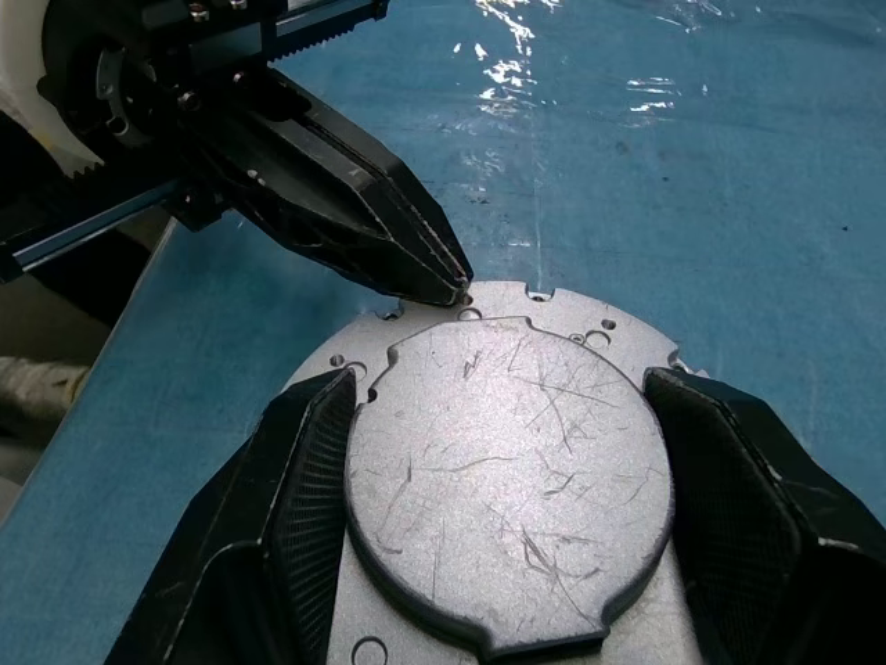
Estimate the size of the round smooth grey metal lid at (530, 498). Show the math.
True size: about 4.9 cm
Opposite edges: (360, 415), (656, 560)
Apparent size = sqrt((656 - 360)^2 + (560 - 415)^2) = 330 px
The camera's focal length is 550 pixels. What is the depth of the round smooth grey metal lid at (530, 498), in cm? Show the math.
Distance = focal length * true size / apparent size = 550 * 4.9 / 330 = 8.2 cm
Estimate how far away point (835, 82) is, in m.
0.284
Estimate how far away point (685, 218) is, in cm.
21.4
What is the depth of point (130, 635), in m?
0.055
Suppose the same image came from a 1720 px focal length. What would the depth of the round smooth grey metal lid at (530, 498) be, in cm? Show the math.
Distance = focal length * true size / apparent size = 1720 * 4.9 / 330 = 25.5 cm
